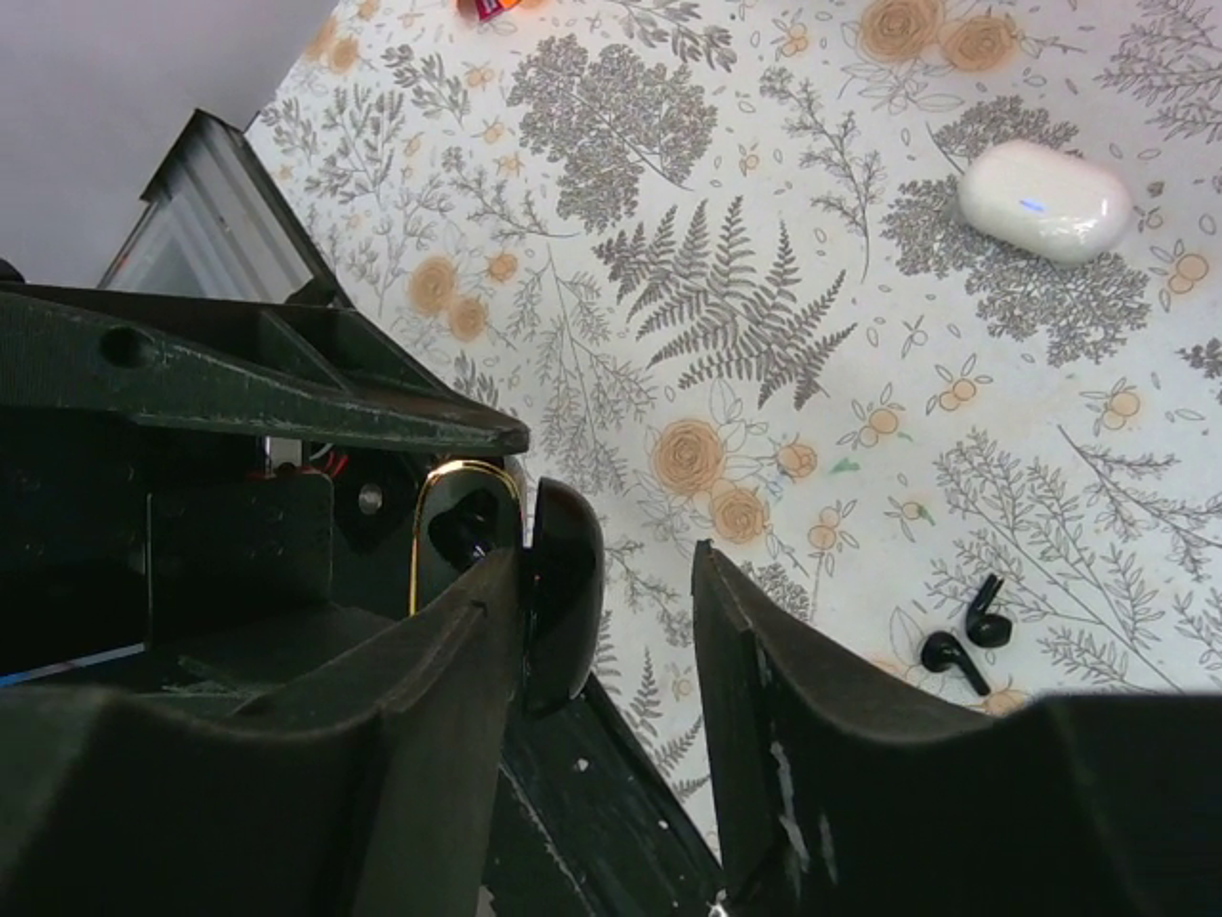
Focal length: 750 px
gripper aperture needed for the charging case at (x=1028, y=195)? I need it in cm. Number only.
3.9
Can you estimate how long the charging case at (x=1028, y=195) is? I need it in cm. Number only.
6.6
